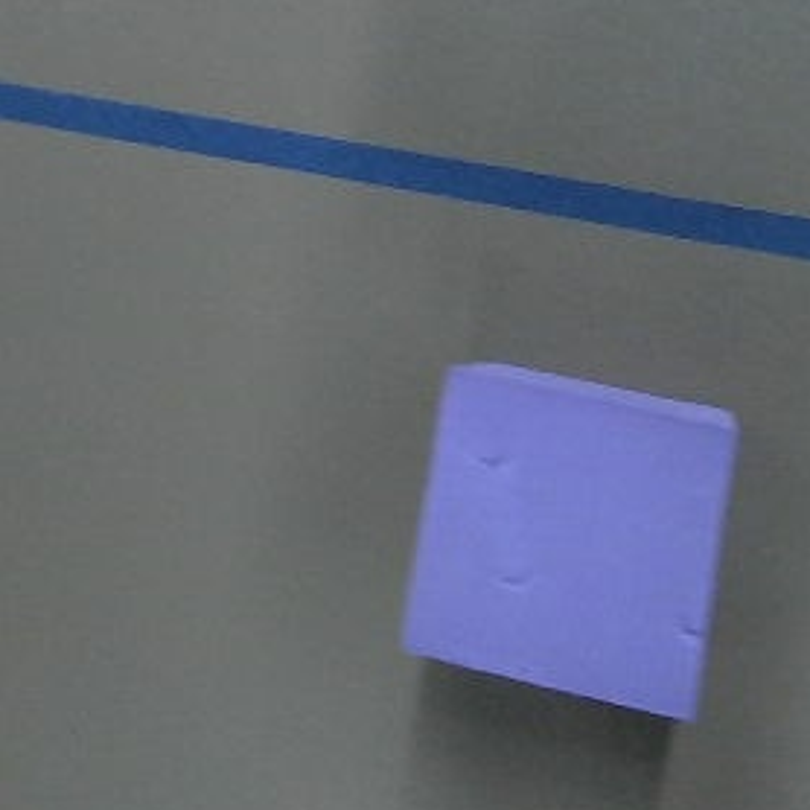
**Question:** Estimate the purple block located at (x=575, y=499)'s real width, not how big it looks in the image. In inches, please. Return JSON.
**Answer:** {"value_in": 2.4}

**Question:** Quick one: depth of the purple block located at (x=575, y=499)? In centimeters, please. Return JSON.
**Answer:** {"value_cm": 27.6}

